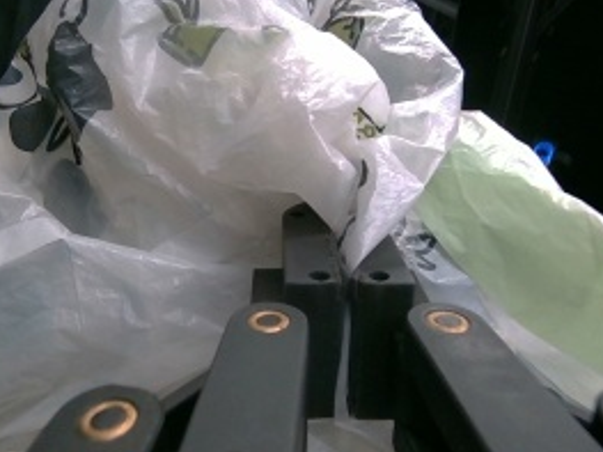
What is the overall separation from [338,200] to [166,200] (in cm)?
4.2

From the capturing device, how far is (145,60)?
0.11m

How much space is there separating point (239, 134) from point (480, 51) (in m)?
1.78

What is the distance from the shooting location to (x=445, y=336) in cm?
7.2

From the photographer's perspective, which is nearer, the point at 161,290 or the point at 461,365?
the point at 461,365

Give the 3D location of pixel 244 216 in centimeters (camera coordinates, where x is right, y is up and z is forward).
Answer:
(-1.3, 0.2, 11.3)

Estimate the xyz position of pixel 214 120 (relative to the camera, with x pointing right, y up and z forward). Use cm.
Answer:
(-1.8, 2.2, 10.4)

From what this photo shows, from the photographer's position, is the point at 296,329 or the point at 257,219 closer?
the point at 296,329

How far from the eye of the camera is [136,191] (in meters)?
0.12

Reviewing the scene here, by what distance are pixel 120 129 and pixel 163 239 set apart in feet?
0.09

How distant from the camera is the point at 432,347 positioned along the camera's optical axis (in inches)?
2.73

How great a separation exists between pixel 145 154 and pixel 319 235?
0.05 metres

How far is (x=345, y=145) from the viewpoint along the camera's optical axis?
99mm

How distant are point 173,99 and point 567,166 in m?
1.60

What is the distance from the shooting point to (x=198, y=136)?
10.6 centimetres

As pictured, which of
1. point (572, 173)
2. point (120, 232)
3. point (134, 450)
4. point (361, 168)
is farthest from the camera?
point (572, 173)

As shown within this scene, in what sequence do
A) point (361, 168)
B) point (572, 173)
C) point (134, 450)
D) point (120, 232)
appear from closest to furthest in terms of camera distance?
point (134, 450), point (361, 168), point (120, 232), point (572, 173)

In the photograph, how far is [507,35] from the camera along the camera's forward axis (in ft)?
5.17

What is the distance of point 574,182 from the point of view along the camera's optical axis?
4.767 ft

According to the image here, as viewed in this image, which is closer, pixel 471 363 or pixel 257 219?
pixel 471 363

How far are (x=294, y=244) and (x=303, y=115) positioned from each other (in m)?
0.03

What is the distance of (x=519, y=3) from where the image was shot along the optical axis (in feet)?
5.06

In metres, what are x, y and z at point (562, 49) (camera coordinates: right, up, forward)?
(0.802, 0.544, 1.551)
